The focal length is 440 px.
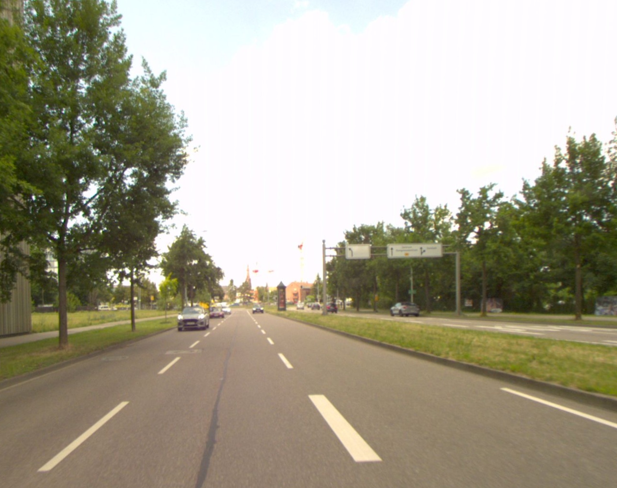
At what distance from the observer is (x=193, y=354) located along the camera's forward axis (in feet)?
46.0

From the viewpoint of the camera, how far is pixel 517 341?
13.0 metres

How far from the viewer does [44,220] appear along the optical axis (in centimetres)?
1167

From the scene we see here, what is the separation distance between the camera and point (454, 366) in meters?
9.31

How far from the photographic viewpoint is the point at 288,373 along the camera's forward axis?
9298 mm

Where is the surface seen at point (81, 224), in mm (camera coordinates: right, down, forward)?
(-8215, -726, 14842)

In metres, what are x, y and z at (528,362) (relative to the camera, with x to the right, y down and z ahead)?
(3.93, 2.23, 8.61)

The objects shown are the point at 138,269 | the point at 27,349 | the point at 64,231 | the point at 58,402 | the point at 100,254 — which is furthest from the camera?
the point at 138,269

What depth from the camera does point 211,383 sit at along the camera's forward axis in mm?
8822

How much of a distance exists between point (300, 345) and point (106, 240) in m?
9.23

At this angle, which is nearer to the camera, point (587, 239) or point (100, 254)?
point (100, 254)

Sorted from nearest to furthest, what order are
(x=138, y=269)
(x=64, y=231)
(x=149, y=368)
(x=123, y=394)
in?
(x=123, y=394) → (x=149, y=368) → (x=64, y=231) → (x=138, y=269)

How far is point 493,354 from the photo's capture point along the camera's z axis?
9.82 metres

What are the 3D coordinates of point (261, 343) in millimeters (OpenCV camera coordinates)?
(-1814, 3636, 15597)

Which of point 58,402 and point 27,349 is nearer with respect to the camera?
point 58,402

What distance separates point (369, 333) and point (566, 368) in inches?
322

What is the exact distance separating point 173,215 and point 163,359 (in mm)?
6091

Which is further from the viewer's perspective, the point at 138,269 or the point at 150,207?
the point at 138,269

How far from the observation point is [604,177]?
26597 millimetres

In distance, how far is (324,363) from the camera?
10532 millimetres

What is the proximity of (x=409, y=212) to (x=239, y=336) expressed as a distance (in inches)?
1323

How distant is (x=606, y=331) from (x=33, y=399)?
21.3 m

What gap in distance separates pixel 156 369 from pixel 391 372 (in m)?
5.93
